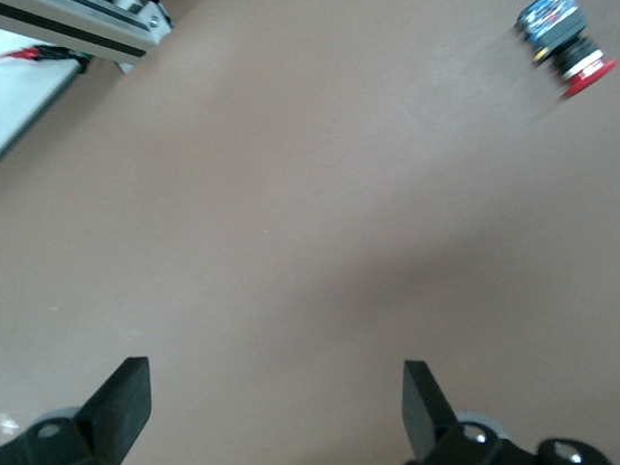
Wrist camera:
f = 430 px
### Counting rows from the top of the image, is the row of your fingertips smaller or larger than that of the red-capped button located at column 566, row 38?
larger

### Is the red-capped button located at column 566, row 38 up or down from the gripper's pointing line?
up

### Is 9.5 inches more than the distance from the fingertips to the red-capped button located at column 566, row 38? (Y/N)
N

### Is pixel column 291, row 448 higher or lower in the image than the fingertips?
lower

